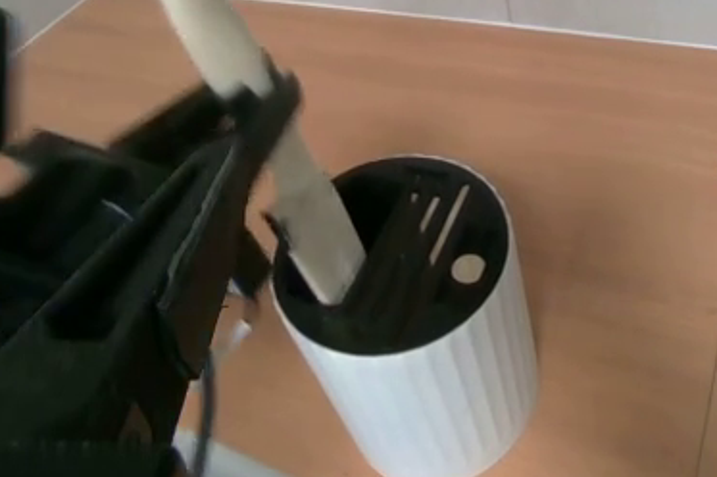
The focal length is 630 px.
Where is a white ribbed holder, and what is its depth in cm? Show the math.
Pixel: (433, 401)
Edges: (338, 412), (526, 303)
Span in pixels = sqrt((526 - 338)^2 + (412 - 303)^2) = 217 px
Actual span: about 14.3 cm
Distance = focal length * actual span / span in pixels = 630 * 14.3 / 217 = 41.5 cm
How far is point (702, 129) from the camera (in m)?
0.682
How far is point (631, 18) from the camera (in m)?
0.758
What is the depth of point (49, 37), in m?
1.049
